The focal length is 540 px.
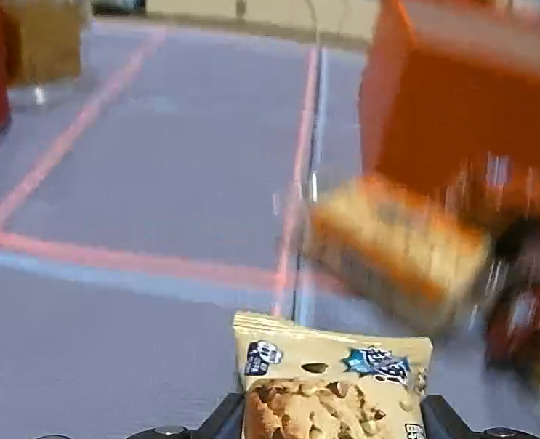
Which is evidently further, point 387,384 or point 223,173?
point 223,173

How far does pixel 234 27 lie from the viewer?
152.4 centimetres

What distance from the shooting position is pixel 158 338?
0.21 meters

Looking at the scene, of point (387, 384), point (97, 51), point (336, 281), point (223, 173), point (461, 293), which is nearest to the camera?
point (387, 384)

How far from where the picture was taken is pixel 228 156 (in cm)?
33.0

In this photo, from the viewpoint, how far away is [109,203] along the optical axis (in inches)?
11.06

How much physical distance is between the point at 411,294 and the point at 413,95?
0.10m

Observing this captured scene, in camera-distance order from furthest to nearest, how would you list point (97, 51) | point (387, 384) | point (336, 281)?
point (97, 51), point (336, 281), point (387, 384)

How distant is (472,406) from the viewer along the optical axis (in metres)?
0.20

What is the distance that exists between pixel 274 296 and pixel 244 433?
0.381ft

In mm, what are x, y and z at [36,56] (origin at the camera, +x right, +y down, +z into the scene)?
(-165, -117, 345)

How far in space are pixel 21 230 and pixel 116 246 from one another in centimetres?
5.4

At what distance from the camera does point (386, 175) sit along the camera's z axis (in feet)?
0.92

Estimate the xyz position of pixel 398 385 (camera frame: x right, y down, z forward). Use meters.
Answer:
(0.034, 0.044, 0.136)

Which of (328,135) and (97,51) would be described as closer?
(328,135)

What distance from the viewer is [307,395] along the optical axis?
0.432 ft

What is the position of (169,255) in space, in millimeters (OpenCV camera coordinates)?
(-47, 16, 252)

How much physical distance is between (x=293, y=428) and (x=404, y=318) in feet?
0.38

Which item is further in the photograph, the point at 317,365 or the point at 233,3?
the point at 233,3

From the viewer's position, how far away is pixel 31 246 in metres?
0.25

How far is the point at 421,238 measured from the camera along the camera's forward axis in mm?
225

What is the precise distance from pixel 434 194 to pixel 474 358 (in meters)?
0.10

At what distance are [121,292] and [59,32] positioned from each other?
0.22m
